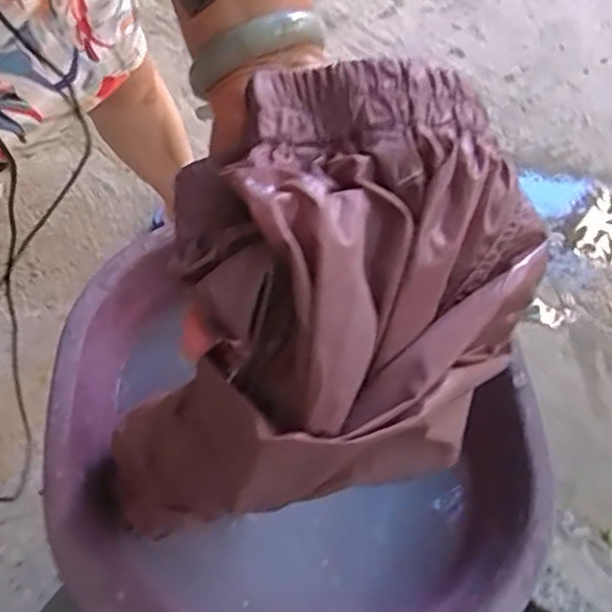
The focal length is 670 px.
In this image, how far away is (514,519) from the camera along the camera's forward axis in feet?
1.231

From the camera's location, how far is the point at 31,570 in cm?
80.8

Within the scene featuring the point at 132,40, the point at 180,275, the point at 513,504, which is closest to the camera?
the point at 180,275

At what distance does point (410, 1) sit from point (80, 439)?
62.77 inches

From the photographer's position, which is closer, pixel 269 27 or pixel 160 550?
pixel 269 27

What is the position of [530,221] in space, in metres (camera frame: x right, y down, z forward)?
(0.100, -0.038, 0.304)

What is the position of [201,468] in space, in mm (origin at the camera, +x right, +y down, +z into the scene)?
(-44, 69, 285)

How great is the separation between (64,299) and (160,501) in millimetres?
880

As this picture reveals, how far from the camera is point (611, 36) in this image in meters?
1.623

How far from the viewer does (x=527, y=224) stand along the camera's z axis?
30.5 cm

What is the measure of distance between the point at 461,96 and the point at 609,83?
57.06 inches

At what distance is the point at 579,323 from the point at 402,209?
1.036 metres

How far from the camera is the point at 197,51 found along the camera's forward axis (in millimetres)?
321

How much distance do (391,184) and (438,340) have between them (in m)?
0.066

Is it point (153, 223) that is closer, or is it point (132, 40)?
point (132, 40)

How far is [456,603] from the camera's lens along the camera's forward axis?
0.356 meters

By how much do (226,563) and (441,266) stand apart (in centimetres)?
22.3

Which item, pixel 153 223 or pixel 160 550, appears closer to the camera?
pixel 160 550

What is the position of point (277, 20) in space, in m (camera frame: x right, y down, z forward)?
(-0.013, -0.133, 0.312)

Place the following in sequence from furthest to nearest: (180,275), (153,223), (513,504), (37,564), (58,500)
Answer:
(153,223)
(37,564)
(513,504)
(58,500)
(180,275)

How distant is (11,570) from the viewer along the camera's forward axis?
31.55 inches

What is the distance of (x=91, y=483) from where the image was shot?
0.365 m

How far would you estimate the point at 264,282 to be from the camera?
256mm
